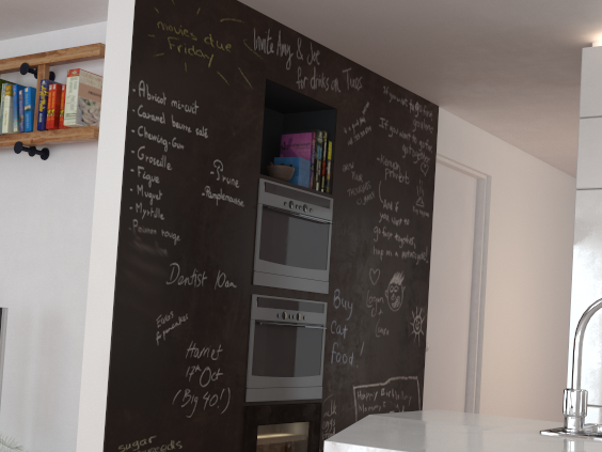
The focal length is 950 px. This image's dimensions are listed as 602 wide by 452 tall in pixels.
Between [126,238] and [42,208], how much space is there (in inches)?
47.8

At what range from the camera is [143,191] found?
11.6ft

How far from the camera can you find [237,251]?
400cm

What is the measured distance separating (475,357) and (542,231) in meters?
1.38

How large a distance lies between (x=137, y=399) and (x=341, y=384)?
1417 millimetres

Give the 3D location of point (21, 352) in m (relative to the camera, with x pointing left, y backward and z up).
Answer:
(1.32, -4.49, -0.60)

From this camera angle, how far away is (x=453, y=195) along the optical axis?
5933mm

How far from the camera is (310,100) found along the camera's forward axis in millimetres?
4532

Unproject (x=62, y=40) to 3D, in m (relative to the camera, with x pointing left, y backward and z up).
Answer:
(1.13, -4.58, 0.88)

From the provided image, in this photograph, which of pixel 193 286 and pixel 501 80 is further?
pixel 501 80

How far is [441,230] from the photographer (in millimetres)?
5795

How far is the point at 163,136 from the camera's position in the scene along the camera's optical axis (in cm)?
364

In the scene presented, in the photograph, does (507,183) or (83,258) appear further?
(507,183)

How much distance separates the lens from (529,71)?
15.6ft

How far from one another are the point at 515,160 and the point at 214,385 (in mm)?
3427

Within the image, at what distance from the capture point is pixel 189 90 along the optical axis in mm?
3770

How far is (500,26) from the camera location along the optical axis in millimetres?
4118

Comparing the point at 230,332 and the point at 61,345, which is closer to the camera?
the point at 230,332

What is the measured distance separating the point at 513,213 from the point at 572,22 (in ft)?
8.66

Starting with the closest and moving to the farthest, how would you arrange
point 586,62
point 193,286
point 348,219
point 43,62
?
1. point 193,286
2. point 586,62
3. point 43,62
4. point 348,219

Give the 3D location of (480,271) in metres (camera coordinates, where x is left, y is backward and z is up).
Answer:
(-1.17, -6.14, -0.30)

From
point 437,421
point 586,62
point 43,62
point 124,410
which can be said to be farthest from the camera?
point 43,62

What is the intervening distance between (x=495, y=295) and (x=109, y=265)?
11.3 ft
